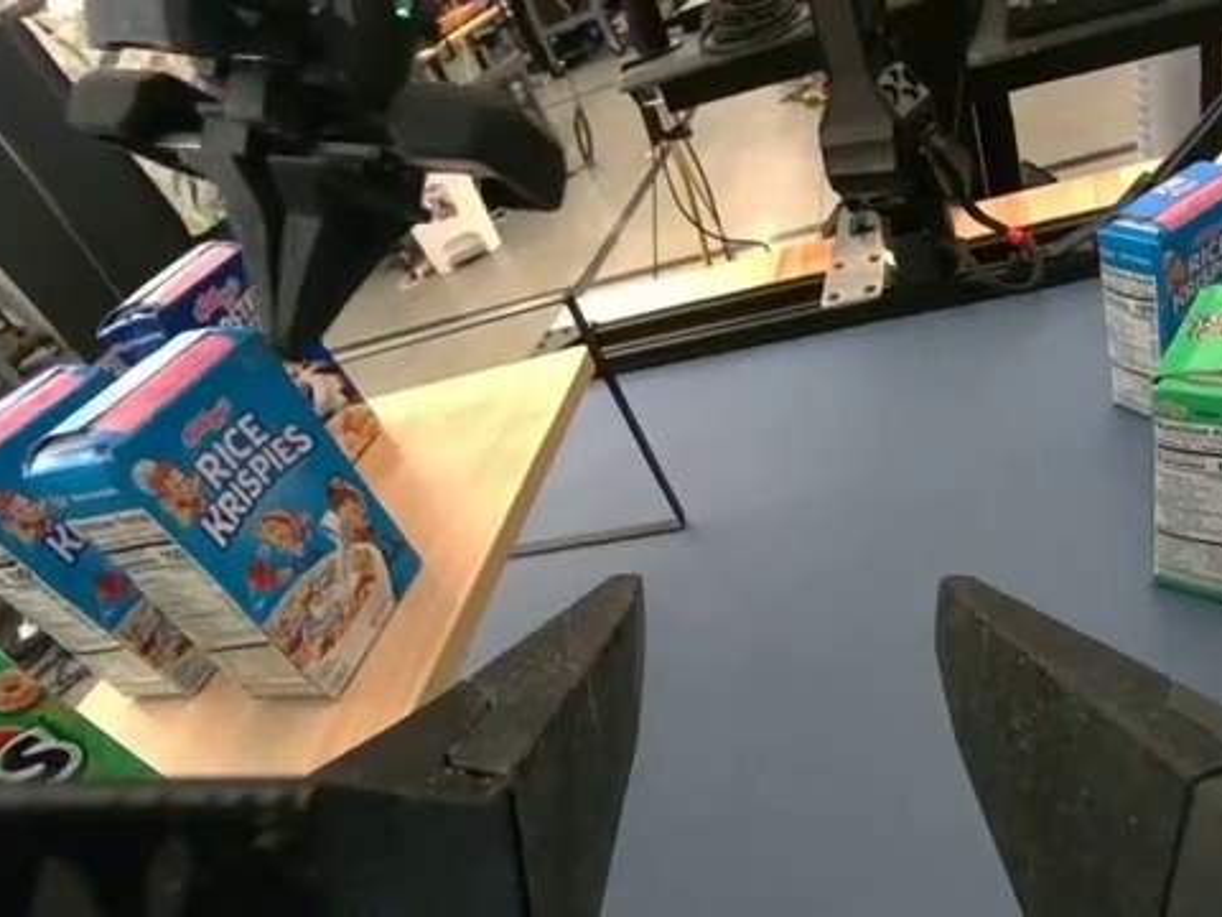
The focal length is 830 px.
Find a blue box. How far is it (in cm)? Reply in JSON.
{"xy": [204, 475], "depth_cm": 26.7}
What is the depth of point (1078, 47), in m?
0.877
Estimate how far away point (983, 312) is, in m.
0.622
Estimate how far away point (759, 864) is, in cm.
35.4
